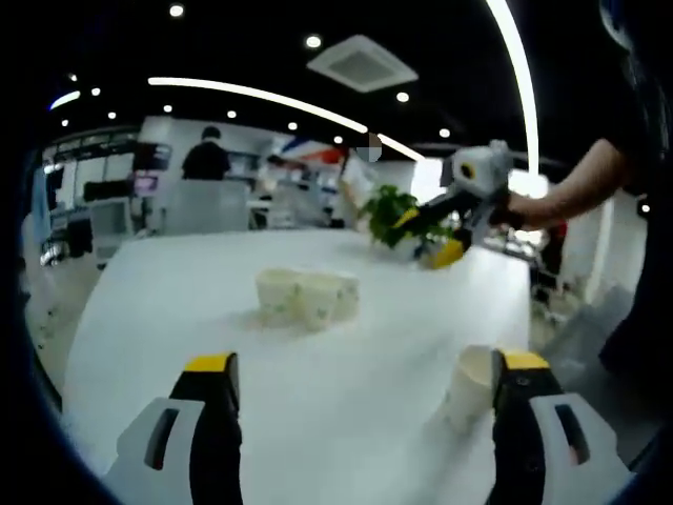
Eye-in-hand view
closest to cam between the spot at 305,108 and the spot at 238,328?
[1] the spot at 305,108
[2] the spot at 238,328
Answer:
2
Identify whichever of the spot at 362,196 and the spot at 264,94 lies farther from the camera.
[1] the spot at 264,94
[2] the spot at 362,196
Answer:
1
Would the spot at 233,210 be more than 50cm from the camera in this shot?
[1] Yes
[2] No
Answer:
1
